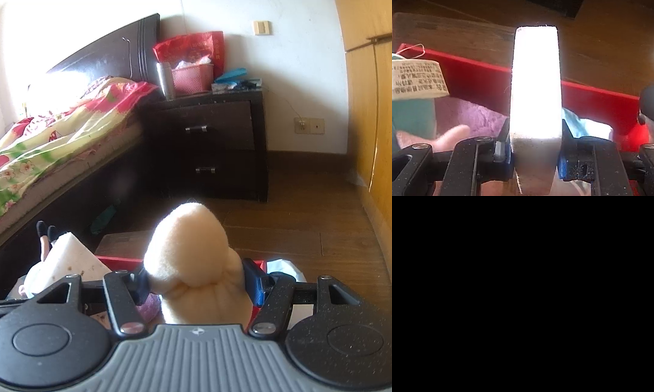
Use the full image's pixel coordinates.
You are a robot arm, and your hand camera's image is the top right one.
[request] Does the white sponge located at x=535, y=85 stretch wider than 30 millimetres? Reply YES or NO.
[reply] NO
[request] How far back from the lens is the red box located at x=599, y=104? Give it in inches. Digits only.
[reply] 11.7
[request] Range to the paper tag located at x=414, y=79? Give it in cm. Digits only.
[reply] 16.6
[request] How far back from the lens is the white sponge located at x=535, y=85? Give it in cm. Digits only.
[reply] 11.2
